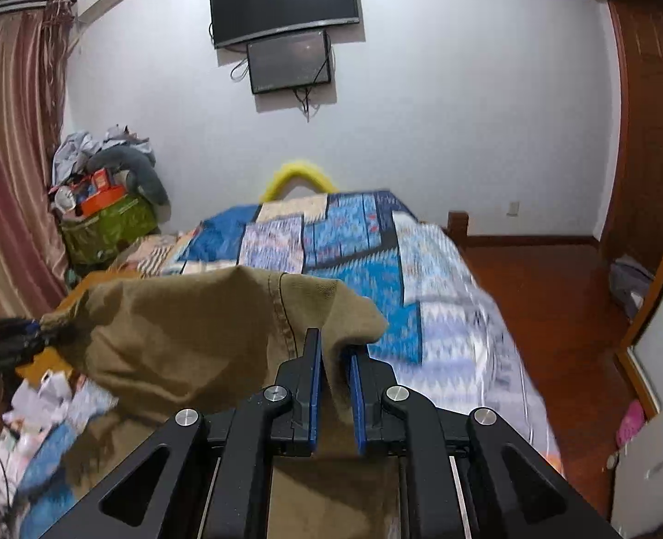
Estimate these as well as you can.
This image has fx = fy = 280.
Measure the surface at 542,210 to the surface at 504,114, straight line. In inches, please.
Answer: Approx. 27.2in.
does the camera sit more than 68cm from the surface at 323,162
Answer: Yes.
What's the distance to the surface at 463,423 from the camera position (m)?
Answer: Approx. 0.067m.
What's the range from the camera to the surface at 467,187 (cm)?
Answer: Approx. 143.1cm.
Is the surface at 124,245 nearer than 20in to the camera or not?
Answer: No.
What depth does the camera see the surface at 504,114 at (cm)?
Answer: Approx. 116.3cm.
